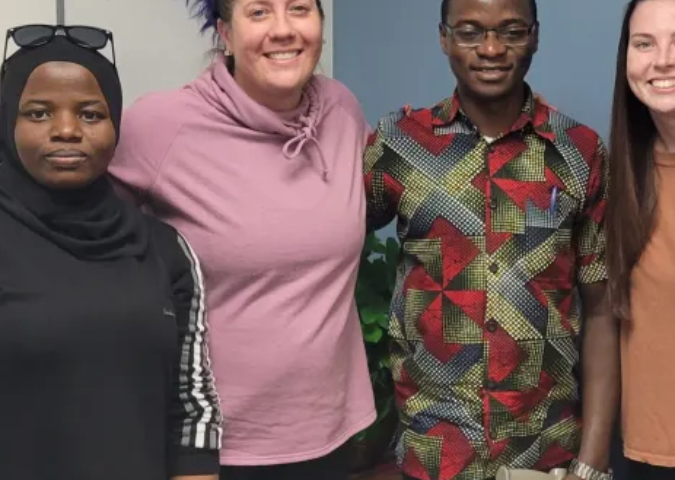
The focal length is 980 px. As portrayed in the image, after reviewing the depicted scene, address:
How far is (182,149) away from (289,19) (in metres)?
0.26

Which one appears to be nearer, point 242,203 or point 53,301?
point 53,301

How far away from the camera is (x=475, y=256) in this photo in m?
1.51

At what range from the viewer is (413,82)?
2454mm

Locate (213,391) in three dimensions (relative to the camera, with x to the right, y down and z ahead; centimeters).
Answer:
(-18, 22, 140)

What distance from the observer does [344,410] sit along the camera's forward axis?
1.55 m

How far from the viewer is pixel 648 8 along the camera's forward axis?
4.67 ft

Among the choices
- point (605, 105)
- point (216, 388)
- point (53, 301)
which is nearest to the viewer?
point (53, 301)

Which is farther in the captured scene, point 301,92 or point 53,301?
point 301,92

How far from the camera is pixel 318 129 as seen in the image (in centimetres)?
160

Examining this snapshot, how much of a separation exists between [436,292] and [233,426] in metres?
0.38

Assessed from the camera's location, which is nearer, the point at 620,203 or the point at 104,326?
the point at 104,326

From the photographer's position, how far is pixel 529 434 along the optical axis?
4.96 ft

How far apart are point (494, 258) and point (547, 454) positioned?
1.05 ft

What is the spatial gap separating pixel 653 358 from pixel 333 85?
705 millimetres

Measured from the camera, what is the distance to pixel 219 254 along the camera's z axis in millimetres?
1450

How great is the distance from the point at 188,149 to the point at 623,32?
675 millimetres

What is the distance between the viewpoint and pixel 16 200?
127cm

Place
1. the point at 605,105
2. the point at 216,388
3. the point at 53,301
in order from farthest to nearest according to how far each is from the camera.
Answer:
the point at 605,105 → the point at 216,388 → the point at 53,301

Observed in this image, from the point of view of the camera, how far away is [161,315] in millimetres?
1302

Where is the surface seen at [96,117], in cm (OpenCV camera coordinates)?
(-32, -16, 132)

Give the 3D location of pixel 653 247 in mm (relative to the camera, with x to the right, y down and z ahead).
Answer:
(471, 11, 1450)

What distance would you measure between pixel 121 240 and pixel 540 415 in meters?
0.70
